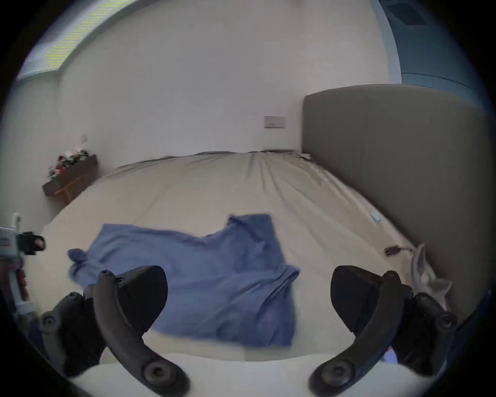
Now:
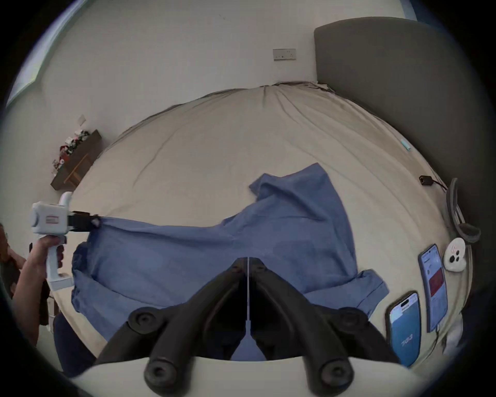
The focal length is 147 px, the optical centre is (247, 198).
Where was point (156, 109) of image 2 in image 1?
[154, 155]
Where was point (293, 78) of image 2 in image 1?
[280, 145]
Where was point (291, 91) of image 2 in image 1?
[276, 161]
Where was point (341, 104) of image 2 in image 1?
[318, 177]
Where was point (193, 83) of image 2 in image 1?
[190, 139]
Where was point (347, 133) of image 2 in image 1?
[316, 213]
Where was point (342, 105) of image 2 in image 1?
[319, 179]
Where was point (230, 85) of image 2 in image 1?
[223, 147]
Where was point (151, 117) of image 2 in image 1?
[147, 161]
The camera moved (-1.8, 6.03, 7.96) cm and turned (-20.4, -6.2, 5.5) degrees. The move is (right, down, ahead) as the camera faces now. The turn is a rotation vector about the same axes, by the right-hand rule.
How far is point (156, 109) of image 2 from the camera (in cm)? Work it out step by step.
Same point in image 1: (154, 155)
Lens distortion: too large to triangulate
Estimated depth ~ 98.7 cm
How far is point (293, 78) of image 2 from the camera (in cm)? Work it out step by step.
Same point in image 1: (280, 145)
Lens distortion: too large to triangulate
Estimated depth ~ 86.6 cm
